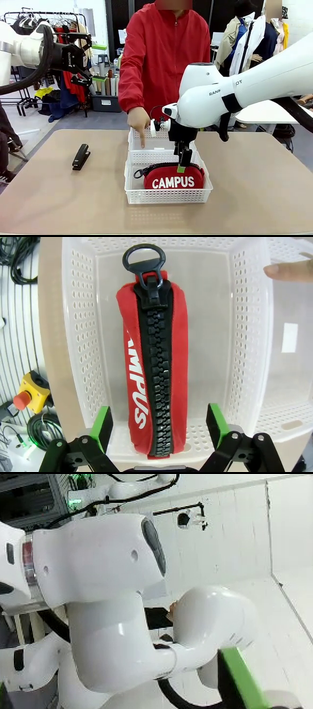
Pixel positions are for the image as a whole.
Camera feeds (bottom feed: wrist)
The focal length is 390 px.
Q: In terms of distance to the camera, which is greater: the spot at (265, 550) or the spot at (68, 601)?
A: The spot at (265, 550).
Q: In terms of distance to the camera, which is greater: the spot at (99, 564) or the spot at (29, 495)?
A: The spot at (29, 495).
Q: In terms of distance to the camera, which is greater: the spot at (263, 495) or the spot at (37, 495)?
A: The spot at (263, 495).
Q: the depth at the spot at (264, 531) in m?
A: 4.20 m.
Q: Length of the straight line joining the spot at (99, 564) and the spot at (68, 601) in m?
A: 0.06 m.
